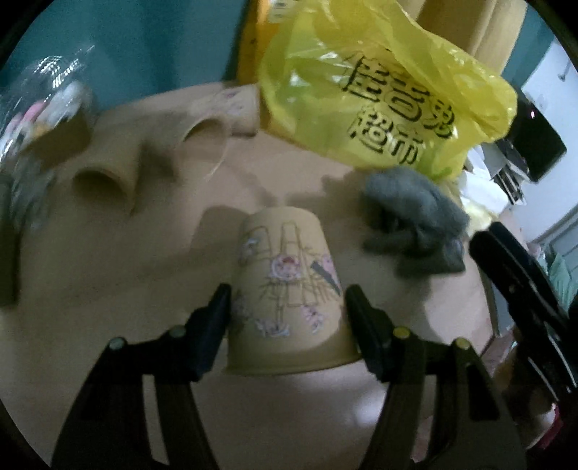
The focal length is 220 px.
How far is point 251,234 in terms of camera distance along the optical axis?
0.365 feet

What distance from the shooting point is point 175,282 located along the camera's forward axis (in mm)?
163

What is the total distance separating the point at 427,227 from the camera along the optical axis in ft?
0.65

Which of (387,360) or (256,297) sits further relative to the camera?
(256,297)

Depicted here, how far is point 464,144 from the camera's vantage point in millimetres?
198

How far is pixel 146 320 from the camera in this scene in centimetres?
14.2

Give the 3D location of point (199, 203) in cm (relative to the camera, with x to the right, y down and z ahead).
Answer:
(-8.4, -3.1, 20.3)

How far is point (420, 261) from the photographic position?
191 mm

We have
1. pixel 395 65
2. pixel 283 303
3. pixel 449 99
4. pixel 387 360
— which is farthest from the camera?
pixel 395 65

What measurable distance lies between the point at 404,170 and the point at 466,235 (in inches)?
4.74

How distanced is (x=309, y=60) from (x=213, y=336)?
274mm

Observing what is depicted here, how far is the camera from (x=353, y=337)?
8.6 cm

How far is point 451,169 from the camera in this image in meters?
0.23

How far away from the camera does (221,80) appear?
334 millimetres

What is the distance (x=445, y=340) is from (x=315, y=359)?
0.697ft

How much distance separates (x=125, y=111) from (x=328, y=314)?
42.0cm

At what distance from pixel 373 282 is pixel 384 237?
4.6 cm

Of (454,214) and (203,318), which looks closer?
(203,318)

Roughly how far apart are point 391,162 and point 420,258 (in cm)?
12.7

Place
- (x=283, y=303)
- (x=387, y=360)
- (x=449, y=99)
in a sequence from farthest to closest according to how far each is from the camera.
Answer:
1. (x=449, y=99)
2. (x=283, y=303)
3. (x=387, y=360)

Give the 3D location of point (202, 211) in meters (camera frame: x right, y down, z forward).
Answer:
(-0.080, -0.022, 0.199)

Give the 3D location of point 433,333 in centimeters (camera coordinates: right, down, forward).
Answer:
(15.7, 10.6, 18.2)

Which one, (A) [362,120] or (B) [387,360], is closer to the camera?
(B) [387,360]
